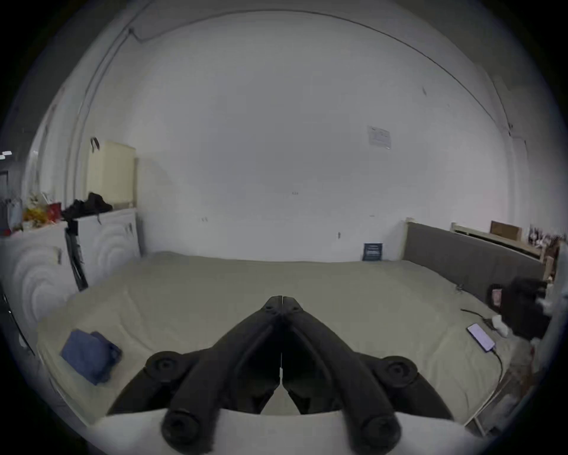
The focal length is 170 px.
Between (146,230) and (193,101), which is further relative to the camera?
(146,230)

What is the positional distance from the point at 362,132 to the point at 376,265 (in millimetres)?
984

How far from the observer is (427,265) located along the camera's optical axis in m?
0.835

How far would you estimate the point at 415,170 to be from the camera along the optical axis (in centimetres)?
110.5

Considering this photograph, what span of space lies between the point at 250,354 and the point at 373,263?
48.13 inches

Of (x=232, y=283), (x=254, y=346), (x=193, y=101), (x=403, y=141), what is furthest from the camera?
(x=403, y=141)

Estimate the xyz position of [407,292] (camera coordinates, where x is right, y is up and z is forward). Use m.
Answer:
(0.605, -0.316, 0.642)

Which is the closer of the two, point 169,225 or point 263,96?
point 263,96

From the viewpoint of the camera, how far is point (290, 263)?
3.491ft

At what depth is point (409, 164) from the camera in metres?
1.097

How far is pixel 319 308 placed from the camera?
59.8cm

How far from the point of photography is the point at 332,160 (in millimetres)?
1084

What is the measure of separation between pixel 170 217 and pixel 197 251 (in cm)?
34.7

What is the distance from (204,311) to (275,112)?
49.31 inches

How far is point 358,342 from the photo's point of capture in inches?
15.94

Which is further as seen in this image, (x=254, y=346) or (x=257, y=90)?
(x=257, y=90)

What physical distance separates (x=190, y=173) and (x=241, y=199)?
0.443 metres

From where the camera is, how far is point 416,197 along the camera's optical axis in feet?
3.741

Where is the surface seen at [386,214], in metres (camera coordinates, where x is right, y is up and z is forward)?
(0.800, 0.111, 1.155)

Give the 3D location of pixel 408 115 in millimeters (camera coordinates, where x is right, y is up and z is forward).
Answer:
(1124, 1023, 1019)

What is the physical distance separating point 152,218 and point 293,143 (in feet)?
4.082

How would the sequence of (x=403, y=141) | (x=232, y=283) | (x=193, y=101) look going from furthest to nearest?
(x=403, y=141) → (x=193, y=101) → (x=232, y=283)

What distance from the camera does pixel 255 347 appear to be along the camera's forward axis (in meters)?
0.063
